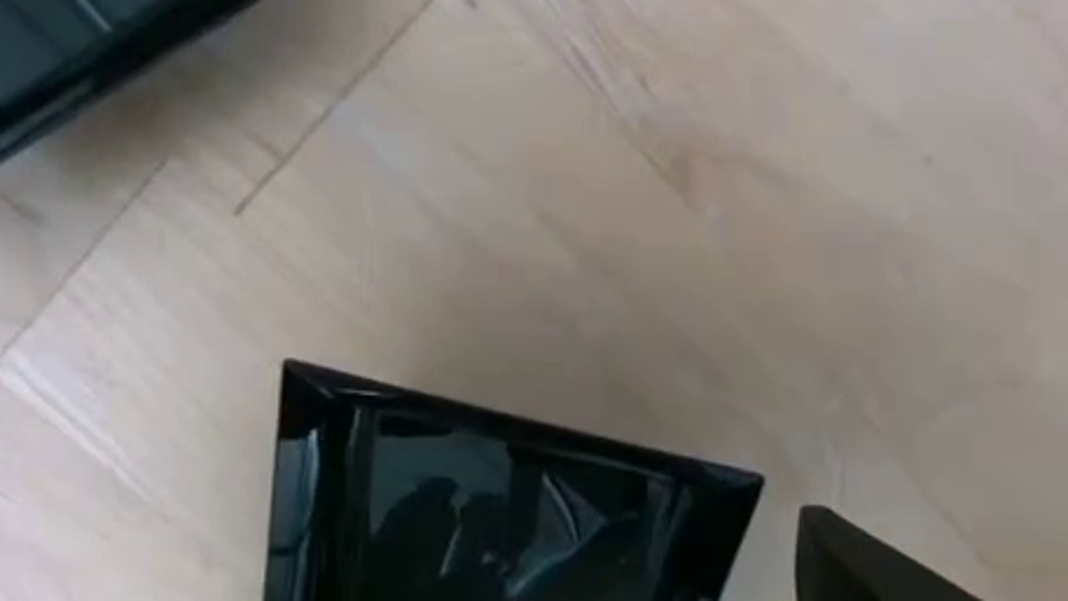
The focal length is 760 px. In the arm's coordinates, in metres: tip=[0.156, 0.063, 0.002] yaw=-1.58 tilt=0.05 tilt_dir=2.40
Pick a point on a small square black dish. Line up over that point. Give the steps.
Small square black dish: at (442, 496)
Going straight down, the gripper lands at: (707, 485)
Offset right in the picture ≈ -0.040 m
Offset up in the picture ≈ 0.004 m
Picture right, in the arm's axes = (cos(yaw), sin(yaw)) = (cos(-1.58), sin(-1.58)) = (-0.009, -1.000)
Picture up, in the arm's axes = (-sin(yaw), cos(yaw)) = (1.000, -0.009)
Move = offset right × picture right + offset up × picture up = -0.040 × (-0.009, -1.000) + 0.004 × (1.000, -0.009) = (0.004, 0.040) m
Goal = tip + move = (0.156, 0.063) + (0.004, 0.040) = (0.160, 0.103) m
Length of the move = √(0.004² + 0.040²) = 0.040 m
Lined up already (within 0.02 m)? 0.040 ≥ 0.02, so no
